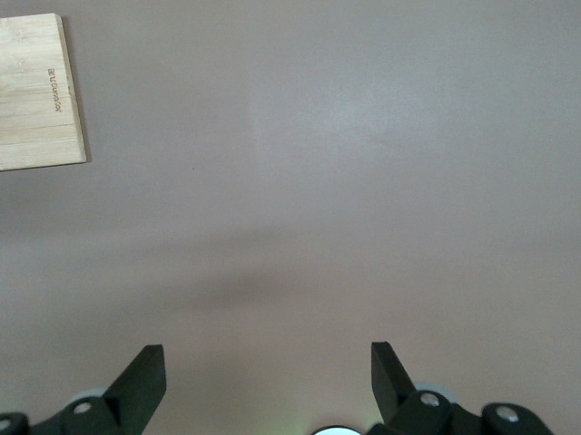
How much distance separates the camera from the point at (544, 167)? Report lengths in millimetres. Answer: 592 mm
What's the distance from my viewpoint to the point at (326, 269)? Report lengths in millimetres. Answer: 628 mm
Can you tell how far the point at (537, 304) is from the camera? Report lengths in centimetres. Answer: 62.8 cm
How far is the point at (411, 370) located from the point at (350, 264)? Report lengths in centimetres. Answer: 23.6 cm
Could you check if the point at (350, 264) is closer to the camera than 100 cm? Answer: yes
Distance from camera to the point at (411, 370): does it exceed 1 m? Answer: no
